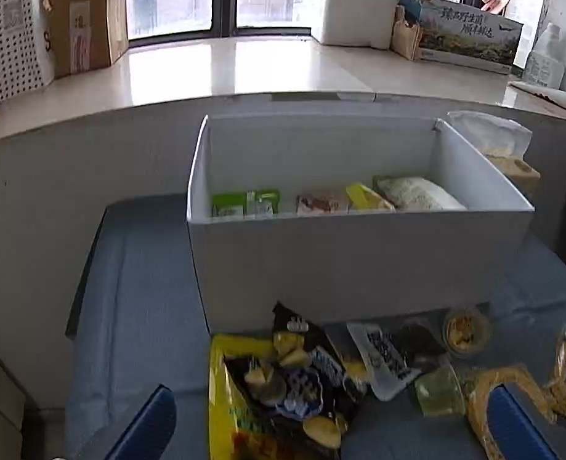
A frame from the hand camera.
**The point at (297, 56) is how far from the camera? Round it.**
26 inches.

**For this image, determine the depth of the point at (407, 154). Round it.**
18 inches.

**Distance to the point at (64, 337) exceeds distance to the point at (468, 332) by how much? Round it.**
13 inches.

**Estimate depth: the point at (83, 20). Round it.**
23 inches.

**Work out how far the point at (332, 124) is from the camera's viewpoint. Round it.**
17 inches.

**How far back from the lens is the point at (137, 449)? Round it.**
3 inches.

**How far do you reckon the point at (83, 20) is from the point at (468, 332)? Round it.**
32 inches.

